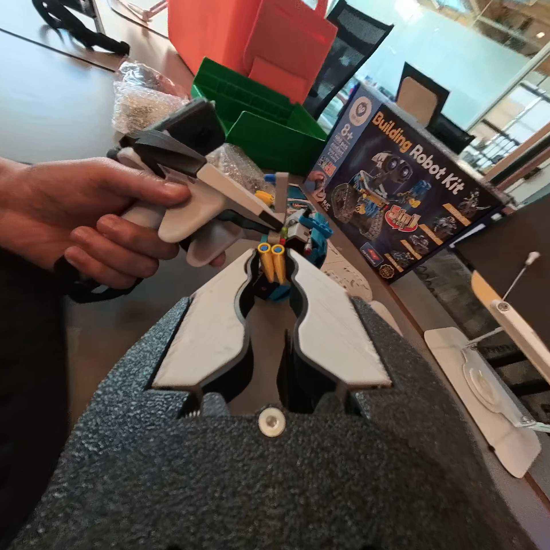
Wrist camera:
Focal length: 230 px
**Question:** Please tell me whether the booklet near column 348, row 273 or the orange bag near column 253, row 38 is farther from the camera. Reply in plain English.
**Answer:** As for the booklet near column 348, row 273 and the orange bag near column 253, row 38, the farther away is the orange bag.

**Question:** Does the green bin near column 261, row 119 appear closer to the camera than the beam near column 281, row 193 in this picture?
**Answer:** Nope

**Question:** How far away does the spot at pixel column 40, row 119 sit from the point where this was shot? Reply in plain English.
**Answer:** In camera coordinates, the spot at pixel column 40, row 119 has a depth of 30.8 centimeters.

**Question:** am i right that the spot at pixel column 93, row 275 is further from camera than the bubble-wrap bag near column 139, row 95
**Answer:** Nope

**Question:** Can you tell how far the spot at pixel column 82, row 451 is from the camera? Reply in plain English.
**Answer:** From the viewpoint of this photo, the spot at pixel column 82, row 451 is 5.0 centimeters away.

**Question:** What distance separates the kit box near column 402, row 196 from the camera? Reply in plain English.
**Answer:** Relative to the camera, the kit box near column 402, row 196 sits at a depth of 42.3 centimeters.

